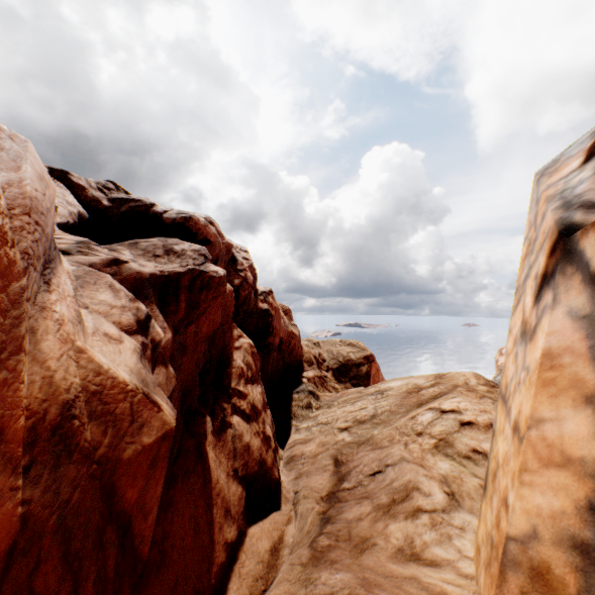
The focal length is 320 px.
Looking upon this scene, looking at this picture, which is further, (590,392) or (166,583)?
(166,583)

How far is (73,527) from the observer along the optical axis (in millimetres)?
1852

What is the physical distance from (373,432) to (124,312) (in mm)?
11241

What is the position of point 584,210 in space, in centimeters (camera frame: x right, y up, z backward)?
(438, 133, -475)

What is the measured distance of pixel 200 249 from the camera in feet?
40.6

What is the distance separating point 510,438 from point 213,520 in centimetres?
642

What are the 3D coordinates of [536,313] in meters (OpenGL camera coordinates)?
(3.81, -0.26, -5.02)

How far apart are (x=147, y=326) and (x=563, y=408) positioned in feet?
17.5

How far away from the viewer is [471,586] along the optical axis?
5.18m

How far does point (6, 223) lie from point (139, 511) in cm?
207

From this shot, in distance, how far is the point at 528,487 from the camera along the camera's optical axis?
3.54 meters

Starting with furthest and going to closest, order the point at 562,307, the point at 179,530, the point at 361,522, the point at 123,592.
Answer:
the point at 361,522 → the point at 179,530 → the point at 562,307 → the point at 123,592

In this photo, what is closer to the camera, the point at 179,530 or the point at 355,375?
the point at 179,530

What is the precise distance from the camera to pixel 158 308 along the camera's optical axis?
26.4 ft

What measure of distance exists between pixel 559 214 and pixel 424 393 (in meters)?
10.6

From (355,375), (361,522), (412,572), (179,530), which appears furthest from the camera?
(355,375)

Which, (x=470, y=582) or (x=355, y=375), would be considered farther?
(x=355, y=375)

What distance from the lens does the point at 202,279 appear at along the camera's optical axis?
1053 cm

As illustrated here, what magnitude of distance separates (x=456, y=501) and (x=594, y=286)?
19.6 ft

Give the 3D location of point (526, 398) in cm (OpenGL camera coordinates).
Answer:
(332, -146, -460)

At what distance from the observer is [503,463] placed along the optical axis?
510 centimetres

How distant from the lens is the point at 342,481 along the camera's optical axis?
396 inches

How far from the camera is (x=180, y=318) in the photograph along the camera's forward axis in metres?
9.36
